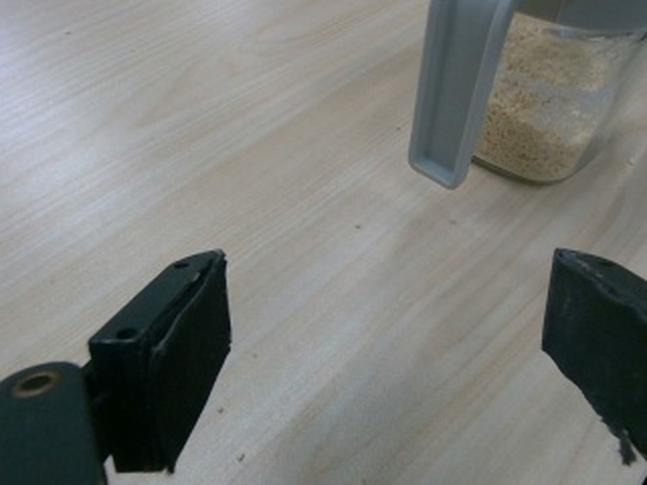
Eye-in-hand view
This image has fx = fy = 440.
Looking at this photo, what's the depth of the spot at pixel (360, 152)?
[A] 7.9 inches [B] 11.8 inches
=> A
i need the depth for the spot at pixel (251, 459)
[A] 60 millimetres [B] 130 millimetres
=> B
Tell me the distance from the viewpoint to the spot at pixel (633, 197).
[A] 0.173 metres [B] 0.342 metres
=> A
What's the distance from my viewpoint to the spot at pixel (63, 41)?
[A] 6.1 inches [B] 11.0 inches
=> B
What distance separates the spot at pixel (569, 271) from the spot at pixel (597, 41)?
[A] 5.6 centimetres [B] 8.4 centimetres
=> B
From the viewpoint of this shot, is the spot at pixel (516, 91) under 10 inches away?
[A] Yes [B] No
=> A
